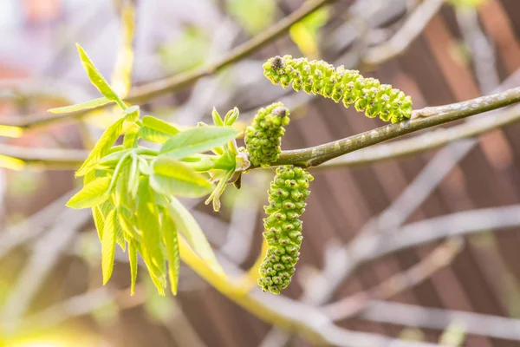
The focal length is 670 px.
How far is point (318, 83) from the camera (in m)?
0.23
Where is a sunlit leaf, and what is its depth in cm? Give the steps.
Pixel: (150, 232)
Endpoints: (141, 178), (159, 291)
Size in pixels = sqrt((159 - 141)^2 + (291 - 178)^2) = 114 px
Actual size ≈ 3.9 cm
Distance = focal length * actual size / size in pixels = 670 * 3.9 / 114 = 22.9 cm
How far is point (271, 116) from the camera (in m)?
0.22
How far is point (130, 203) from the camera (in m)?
0.23
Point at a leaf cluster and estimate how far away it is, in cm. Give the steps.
Pixel: (152, 184)
Endpoints: (81, 47), (162, 293)
Size in pixels = sqrt((162 - 81)^2 + (293 - 47)^2) = 259 px
Actual size ≈ 9.0 cm
Distance = focal length * actual size / size in pixels = 670 * 9.0 / 259 = 23.3 cm
